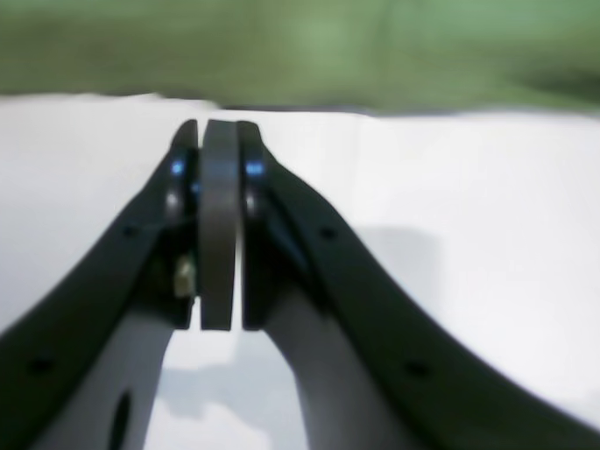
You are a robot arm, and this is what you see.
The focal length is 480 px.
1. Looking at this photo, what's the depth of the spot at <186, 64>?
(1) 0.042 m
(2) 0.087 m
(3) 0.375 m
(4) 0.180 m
4
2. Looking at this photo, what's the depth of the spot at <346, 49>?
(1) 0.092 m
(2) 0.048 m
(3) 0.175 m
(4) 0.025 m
3
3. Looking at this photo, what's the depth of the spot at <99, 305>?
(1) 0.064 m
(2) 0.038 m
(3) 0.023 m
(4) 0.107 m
1
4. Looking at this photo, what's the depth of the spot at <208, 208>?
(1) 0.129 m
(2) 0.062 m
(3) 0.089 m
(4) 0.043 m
3
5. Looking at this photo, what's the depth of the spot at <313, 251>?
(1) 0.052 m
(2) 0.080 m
2
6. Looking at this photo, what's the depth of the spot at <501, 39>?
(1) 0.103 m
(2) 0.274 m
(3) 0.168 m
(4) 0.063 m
3
